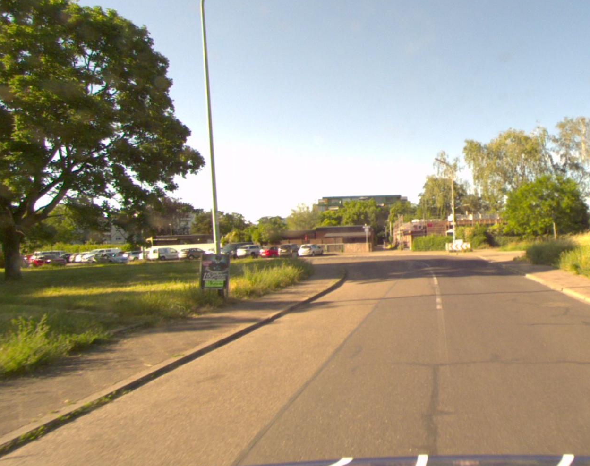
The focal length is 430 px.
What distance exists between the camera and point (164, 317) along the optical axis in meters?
10.1

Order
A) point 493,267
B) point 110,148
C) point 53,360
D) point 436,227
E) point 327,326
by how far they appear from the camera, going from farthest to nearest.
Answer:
point 436,227 → point 110,148 → point 493,267 → point 327,326 → point 53,360

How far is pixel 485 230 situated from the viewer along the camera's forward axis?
41596mm

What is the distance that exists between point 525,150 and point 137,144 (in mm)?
32371

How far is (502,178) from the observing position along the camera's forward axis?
140 feet

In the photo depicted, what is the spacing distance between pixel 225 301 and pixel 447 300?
560 centimetres

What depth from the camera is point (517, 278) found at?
14.7 m

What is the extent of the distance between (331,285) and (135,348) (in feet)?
30.2

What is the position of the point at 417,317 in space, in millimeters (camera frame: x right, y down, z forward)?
(2554, 1759, 8585)

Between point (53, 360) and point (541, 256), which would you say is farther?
point (541, 256)

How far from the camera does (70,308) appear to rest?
42.7 feet

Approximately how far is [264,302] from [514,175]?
35589 millimetres

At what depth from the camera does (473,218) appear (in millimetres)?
50962

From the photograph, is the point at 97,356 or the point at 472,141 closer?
the point at 97,356

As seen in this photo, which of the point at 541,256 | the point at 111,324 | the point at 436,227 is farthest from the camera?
the point at 436,227

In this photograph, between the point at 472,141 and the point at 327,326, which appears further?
the point at 472,141

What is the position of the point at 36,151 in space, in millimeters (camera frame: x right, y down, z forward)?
(-10138, -3391, 22183)

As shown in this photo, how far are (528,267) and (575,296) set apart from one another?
9642mm

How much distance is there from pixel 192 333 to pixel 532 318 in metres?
6.60

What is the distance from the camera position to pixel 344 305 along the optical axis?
1146cm

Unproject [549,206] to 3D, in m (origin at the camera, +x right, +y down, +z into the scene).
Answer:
(20.52, -2.24, 30.81)

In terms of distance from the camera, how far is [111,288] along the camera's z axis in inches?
752

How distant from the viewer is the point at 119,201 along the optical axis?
21.8 meters
